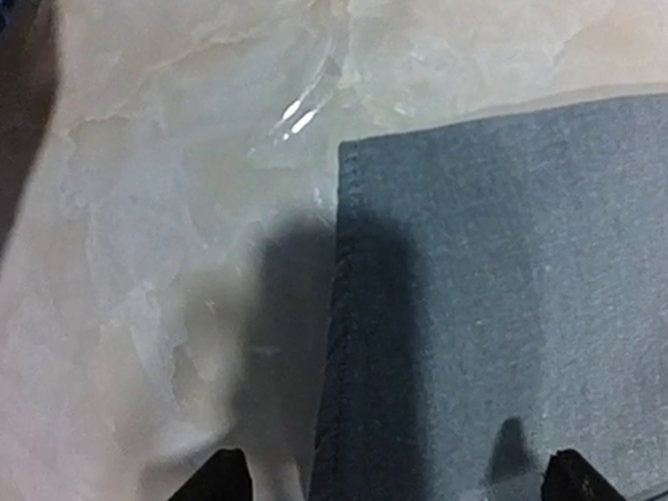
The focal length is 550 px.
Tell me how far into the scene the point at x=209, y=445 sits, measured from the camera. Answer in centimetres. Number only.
13.5
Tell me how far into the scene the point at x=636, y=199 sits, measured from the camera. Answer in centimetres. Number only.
13.0
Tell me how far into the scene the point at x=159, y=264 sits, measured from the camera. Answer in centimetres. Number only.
13.5
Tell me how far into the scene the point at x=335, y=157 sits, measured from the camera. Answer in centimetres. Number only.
13.3
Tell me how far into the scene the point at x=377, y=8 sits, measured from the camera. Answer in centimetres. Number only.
13.2
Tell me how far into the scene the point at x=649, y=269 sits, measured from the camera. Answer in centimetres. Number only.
13.0
